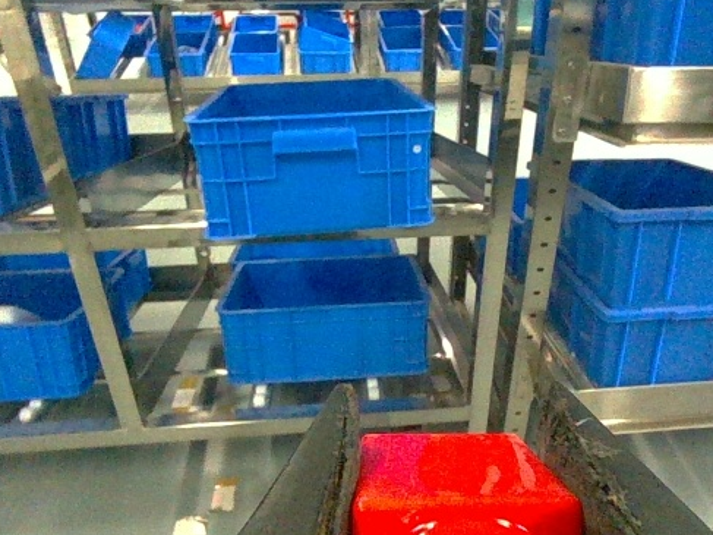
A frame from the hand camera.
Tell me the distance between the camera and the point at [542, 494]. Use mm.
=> It's roughly 77 millimeters from the lens.
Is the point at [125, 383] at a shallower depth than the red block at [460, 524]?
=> Nope.
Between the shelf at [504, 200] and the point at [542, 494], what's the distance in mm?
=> Roughly 863 millimeters in a straight line.
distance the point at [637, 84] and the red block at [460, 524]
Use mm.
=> Around 809 millimeters, point to point.
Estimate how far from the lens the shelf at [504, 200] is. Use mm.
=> 905 millimeters, roughly.
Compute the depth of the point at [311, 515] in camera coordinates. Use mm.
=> Its depth is about 67 millimeters.
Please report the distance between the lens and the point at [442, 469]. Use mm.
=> Somewhere near 84 millimeters.
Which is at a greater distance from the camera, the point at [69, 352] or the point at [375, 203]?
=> The point at [69, 352], I'd say.
